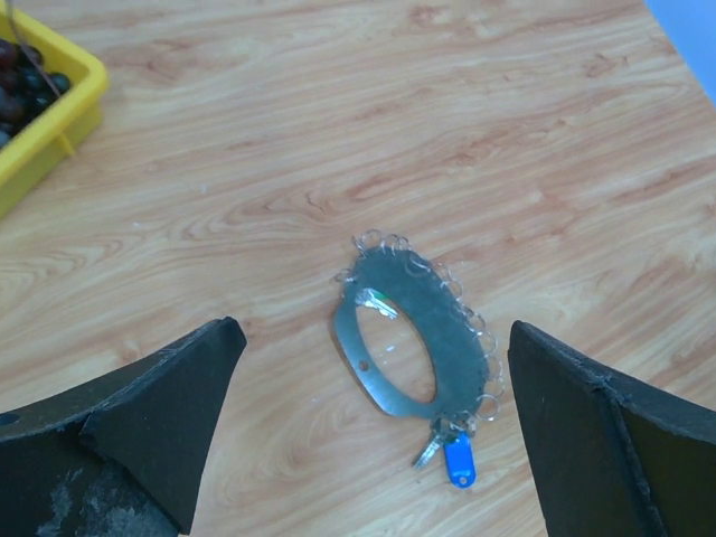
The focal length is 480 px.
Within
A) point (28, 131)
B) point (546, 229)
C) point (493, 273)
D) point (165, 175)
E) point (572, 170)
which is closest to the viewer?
point (28, 131)

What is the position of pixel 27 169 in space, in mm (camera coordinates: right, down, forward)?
(-253, -76, 376)

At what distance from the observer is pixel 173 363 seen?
106mm

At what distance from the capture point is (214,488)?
36.1cm

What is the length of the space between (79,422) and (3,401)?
0.36m

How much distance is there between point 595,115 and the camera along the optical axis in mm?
584

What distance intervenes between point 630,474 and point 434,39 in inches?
22.58

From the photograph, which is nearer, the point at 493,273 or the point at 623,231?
the point at 493,273

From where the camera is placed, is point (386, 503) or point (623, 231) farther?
point (623, 231)

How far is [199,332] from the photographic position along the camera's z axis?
127mm

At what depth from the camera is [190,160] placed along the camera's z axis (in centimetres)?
44.4

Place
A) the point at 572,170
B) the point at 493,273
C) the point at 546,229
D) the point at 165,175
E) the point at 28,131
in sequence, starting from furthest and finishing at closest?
the point at 572,170
the point at 546,229
the point at 493,273
the point at 165,175
the point at 28,131

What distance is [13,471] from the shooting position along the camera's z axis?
0.06 meters

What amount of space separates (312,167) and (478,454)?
304 mm

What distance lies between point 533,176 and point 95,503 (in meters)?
0.53

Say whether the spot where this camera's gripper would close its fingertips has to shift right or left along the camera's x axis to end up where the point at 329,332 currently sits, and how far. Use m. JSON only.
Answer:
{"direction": "left", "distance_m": 0.028}

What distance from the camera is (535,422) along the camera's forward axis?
122 millimetres

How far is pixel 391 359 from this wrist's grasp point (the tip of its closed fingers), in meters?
0.28

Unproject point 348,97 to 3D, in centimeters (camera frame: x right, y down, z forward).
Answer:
(-1.0, -17.8, 50.7)

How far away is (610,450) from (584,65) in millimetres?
650

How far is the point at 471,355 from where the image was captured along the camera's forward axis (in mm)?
437

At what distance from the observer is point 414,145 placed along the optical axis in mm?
506

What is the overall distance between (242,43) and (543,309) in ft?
1.34

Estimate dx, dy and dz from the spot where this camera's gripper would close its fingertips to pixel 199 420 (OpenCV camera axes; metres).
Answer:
(-0.043, 0.019, -0.028)

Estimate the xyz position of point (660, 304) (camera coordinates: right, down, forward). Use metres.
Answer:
(0.329, 0.039, 0.511)

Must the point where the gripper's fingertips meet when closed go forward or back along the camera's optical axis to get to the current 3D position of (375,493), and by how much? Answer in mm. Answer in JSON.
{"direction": "forward", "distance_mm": 236}

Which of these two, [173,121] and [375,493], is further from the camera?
[173,121]
